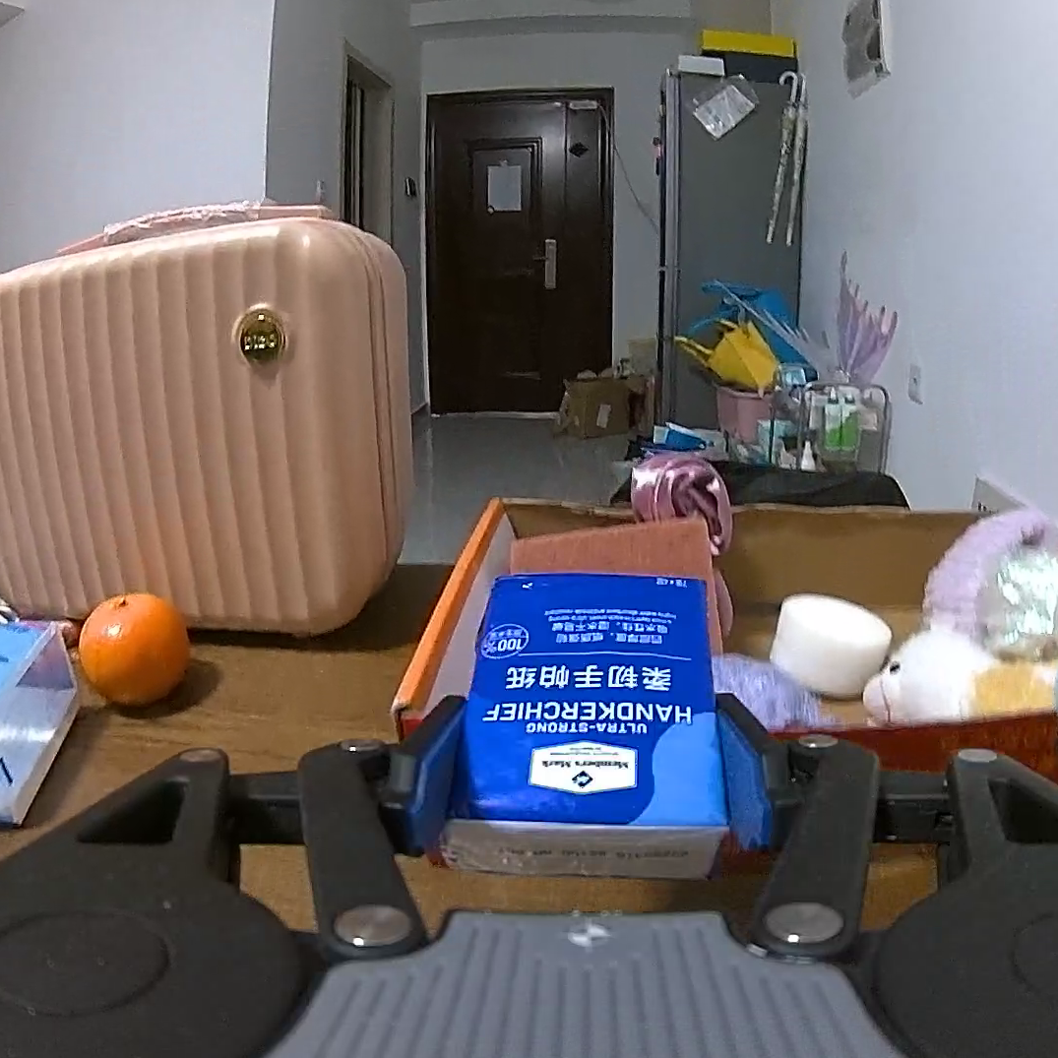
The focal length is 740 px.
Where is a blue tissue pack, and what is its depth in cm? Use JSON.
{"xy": [592, 696], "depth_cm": 14.5}
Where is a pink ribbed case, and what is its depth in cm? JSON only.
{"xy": [128, 452], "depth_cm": 35.3}
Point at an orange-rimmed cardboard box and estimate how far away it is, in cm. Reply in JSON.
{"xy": [871, 558], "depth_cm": 43.9}
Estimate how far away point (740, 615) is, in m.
0.44
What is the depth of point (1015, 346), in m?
1.22
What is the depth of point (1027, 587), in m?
0.29
